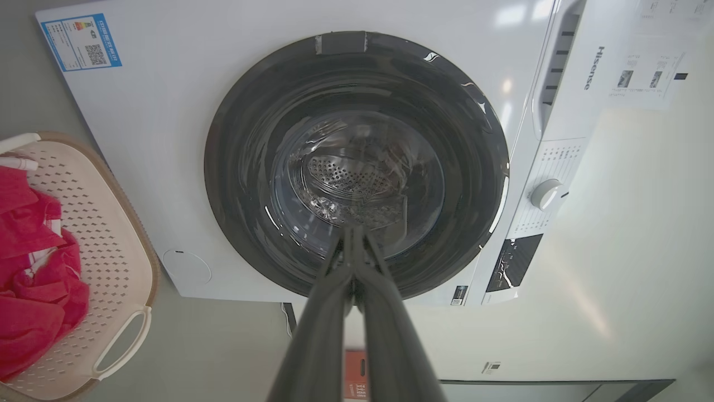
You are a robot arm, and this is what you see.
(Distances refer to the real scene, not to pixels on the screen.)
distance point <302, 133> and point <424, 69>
21.4 cm.
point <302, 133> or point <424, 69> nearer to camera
Point <424, 69>.
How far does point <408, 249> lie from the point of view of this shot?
54.1 cm.
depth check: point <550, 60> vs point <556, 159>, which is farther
Point <556, 159>.
